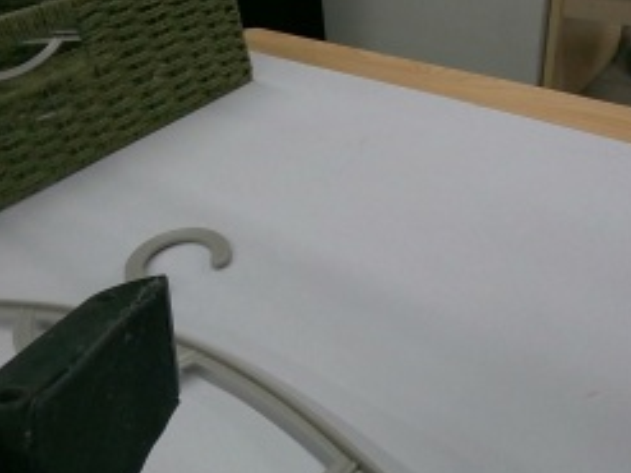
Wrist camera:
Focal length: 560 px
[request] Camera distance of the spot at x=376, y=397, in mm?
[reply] 256
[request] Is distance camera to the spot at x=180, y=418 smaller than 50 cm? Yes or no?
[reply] Yes.
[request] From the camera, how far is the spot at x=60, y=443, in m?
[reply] 0.065
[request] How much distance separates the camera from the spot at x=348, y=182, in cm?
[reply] 39.9
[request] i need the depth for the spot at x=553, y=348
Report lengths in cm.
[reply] 25.9
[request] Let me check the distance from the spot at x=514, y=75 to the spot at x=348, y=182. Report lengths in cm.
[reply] 128.4
